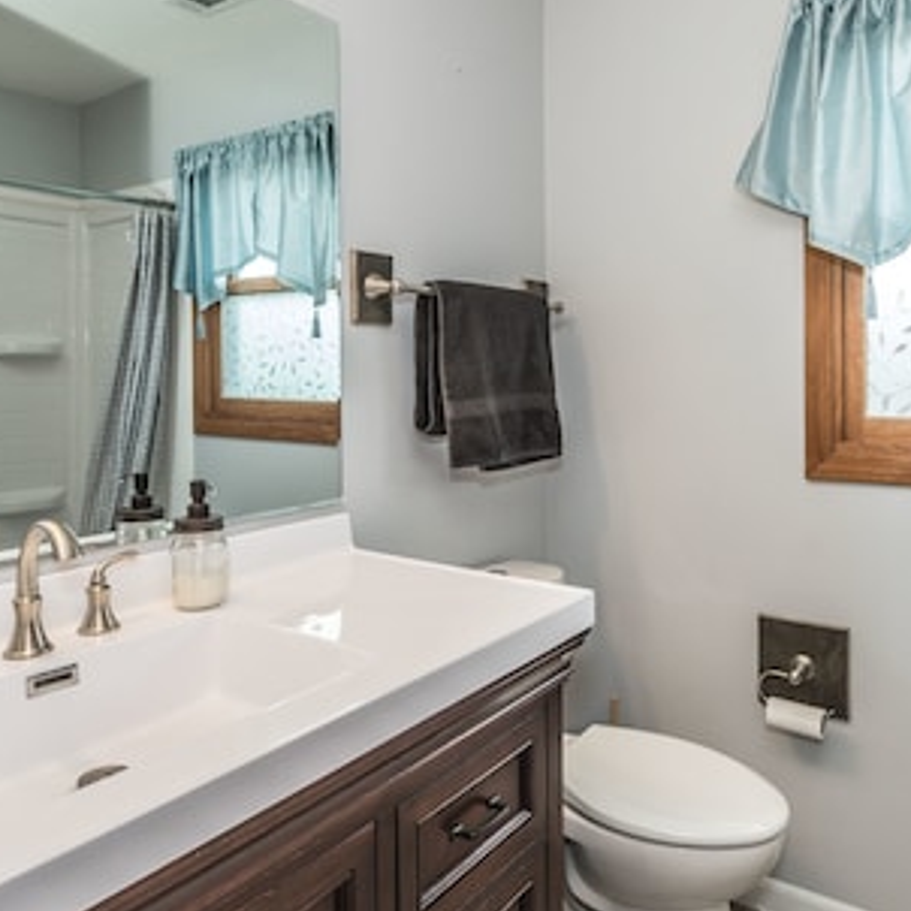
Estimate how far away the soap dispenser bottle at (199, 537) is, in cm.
126.5
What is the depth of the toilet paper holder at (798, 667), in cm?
187.3
